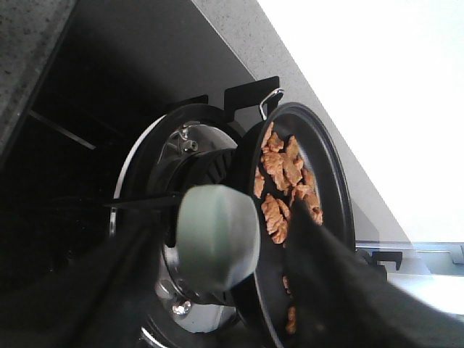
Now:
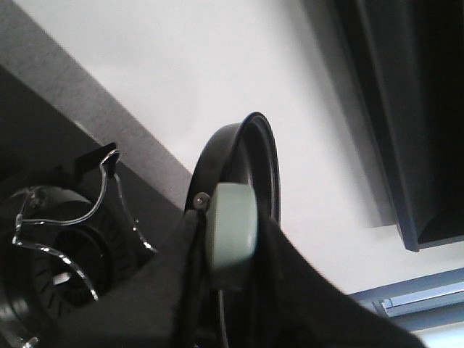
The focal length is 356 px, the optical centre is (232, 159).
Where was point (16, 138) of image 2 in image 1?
[168, 61]
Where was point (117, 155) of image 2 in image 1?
[281, 95]
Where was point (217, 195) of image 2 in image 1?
moved
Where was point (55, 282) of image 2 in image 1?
hidden
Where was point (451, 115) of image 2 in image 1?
out of view
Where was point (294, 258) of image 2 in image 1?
on the gripper
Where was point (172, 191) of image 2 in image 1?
hidden
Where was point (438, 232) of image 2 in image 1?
out of view
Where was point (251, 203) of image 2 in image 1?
moved
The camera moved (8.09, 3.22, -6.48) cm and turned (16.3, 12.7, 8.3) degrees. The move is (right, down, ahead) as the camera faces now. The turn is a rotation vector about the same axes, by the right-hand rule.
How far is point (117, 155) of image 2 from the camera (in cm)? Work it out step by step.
Same point in image 1: (281, 95)
Lens distortion: small
With the camera's turn undone = (281, 95) rotated by (-16.3, -12.7, -8.3) degrees = (199, 197)
Parallax in x = 199 - 117 = 82 px
Pixels from centre = 199 - 232 = -33 px
Depth = (focal length * move right - pixels from centre * move ahead) / parallax = (356 * 8.09 - (-33) * (-6.48)) / 82 = (2880.04 - 213.84) / 82 = 2666.2 / 82 = 32.5 cm
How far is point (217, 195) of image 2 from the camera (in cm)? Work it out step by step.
Same point in image 1: it moved, so can't triangulate
Depth by eye: about 10.8 cm
